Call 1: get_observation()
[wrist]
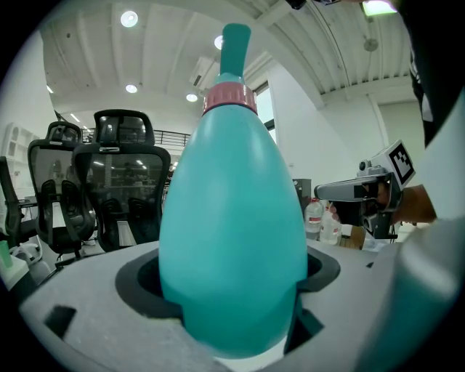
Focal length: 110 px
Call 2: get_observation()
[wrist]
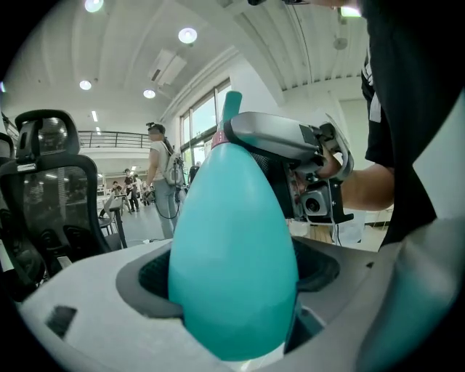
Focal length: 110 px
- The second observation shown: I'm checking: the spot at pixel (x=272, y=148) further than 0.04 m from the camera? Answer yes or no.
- yes
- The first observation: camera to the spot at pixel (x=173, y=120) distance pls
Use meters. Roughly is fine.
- about 4.3 m
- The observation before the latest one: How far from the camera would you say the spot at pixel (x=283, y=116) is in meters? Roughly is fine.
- about 2.4 m
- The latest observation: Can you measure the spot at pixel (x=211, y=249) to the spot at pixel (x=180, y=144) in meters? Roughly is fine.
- about 5.6 m
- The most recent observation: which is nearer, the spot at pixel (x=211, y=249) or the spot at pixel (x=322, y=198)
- the spot at pixel (x=211, y=249)
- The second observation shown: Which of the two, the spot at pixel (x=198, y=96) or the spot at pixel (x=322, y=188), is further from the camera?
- the spot at pixel (x=198, y=96)
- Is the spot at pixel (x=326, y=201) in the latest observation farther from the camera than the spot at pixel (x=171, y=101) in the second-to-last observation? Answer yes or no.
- no
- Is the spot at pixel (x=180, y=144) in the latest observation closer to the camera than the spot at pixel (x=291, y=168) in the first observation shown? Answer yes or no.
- no
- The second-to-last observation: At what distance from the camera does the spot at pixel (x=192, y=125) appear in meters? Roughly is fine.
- about 4.9 m
